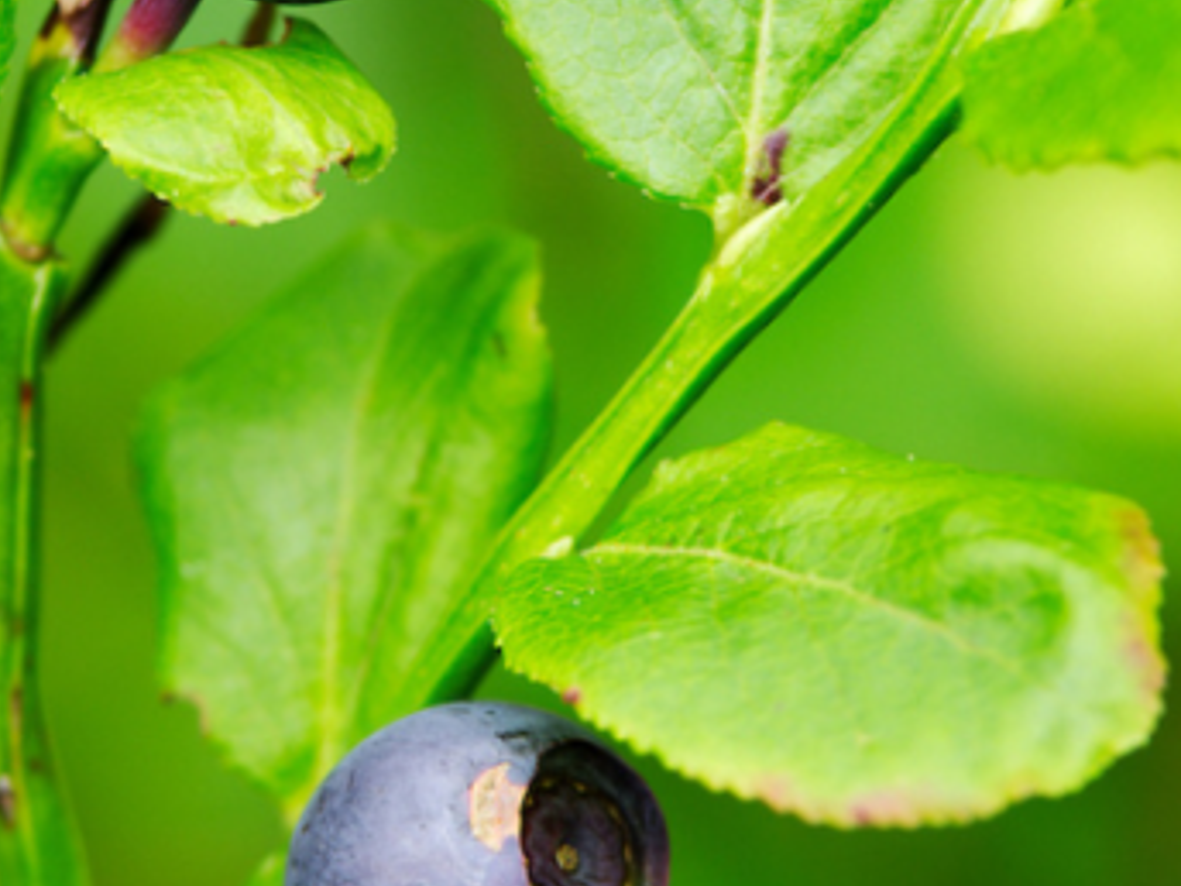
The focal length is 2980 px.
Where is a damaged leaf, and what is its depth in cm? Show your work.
Pixel: (856, 633)
Opposite edges: (499, 606), (1158, 654)
Span in the image = sqrt((1158 - 499)^2 + (654 - 606)^2) = 661 px
Actual span ≈ 1.3 cm
Distance = focal length * actual span / span in the image = 2980 * 1.3 / 661 = 5.9 cm
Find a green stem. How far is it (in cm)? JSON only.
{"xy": [849, 183], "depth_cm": 6.6}
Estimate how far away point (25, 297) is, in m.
0.07
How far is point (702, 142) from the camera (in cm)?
6.9
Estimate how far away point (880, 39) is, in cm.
6.8
